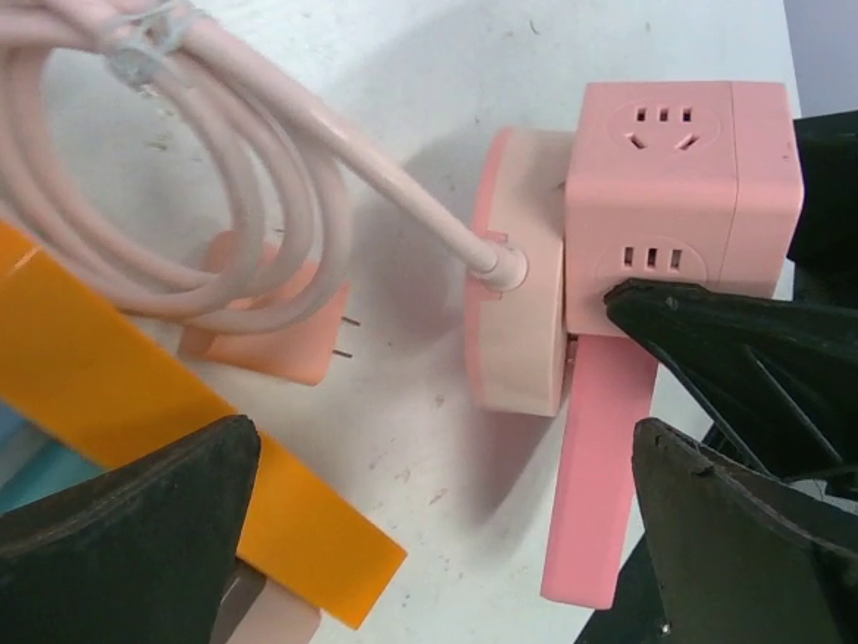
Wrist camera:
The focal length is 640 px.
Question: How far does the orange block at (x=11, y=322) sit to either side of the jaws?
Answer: Left by 9.5 cm.

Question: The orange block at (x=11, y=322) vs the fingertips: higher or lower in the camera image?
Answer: Higher.

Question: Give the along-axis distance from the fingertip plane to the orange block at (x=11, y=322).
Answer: 1.1 cm.

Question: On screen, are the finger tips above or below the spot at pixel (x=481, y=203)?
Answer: Below.

